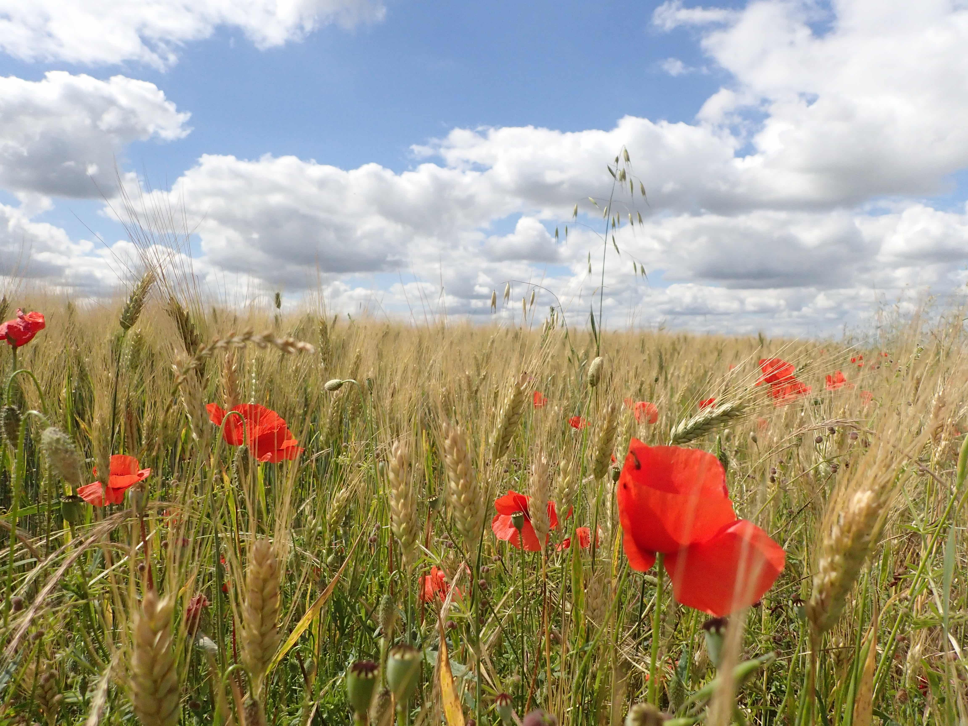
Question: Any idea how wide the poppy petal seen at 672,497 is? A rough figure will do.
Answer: about 4 cm

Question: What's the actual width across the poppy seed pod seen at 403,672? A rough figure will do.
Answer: about 1 cm

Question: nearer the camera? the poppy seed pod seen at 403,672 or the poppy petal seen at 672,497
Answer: the poppy seed pod

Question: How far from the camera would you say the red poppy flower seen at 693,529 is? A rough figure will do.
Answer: about 23 cm

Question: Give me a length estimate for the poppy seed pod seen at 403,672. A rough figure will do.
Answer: about 2 cm

